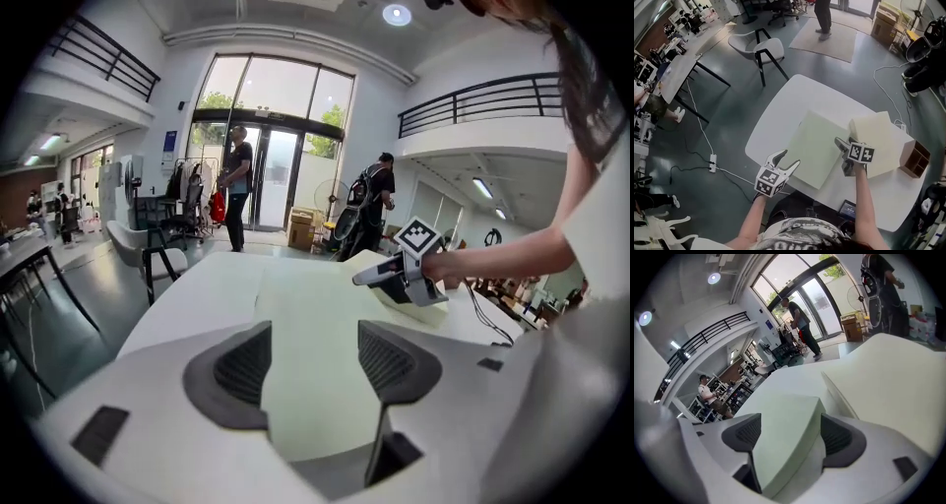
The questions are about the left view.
Depth of the spot at pixel (x=410, y=134) from the viewer?
~8.4 feet.
Depth of the spot at pixel (x=391, y=306) from the viewer?
~1.2 feet.
Depth of the spot at pixel (x=300, y=178) from the viewer?
~10.3 feet.
Depth of the spot at pixel (x=342, y=181) from the viewer?
~10.2 feet.
Depth of the spot at pixel (x=301, y=179) from the viewer?
~10.4 feet.
